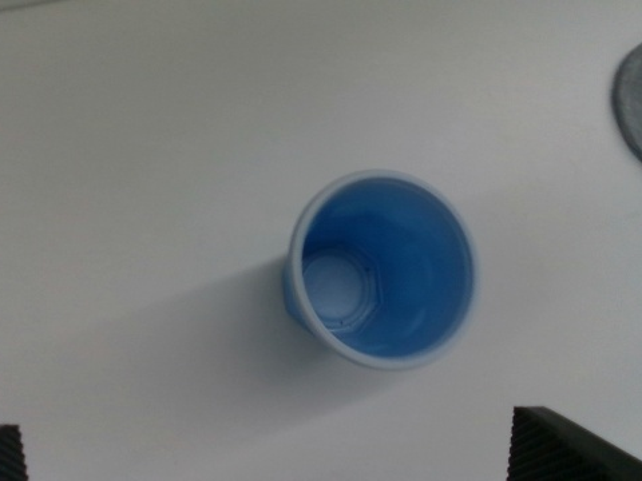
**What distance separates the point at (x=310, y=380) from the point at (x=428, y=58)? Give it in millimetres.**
171

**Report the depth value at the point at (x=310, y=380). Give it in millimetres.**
278

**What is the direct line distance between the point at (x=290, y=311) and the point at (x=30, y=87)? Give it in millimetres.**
157

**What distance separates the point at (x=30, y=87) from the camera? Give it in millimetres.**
269

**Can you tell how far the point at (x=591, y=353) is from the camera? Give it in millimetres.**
311

